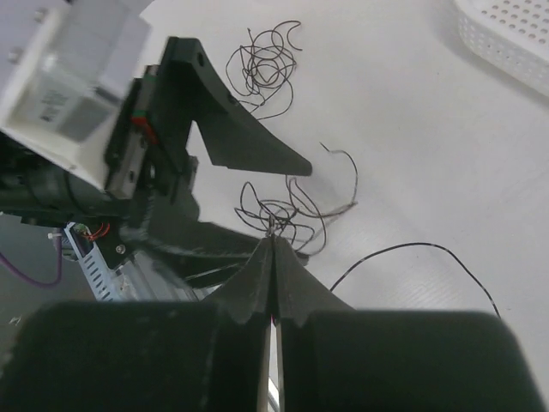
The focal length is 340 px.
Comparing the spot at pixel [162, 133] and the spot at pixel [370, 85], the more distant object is the spot at pixel [370, 85].
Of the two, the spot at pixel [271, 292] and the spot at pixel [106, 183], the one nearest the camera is the spot at pixel [271, 292].
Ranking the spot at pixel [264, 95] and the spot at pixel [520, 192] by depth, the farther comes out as the spot at pixel [264, 95].
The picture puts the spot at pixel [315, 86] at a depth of 44 cm.
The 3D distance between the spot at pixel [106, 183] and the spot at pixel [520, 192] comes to 39 cm.
